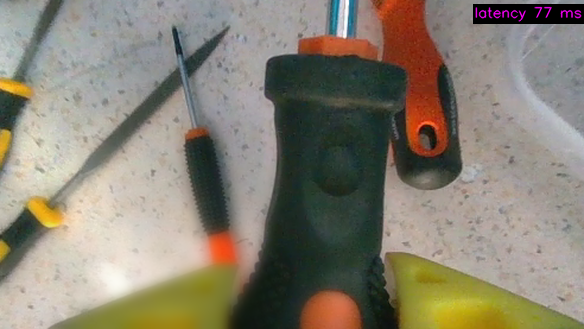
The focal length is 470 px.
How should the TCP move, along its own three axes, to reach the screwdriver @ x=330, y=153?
right 3 millimetres; up 33 millimetres; back 5 millimetres
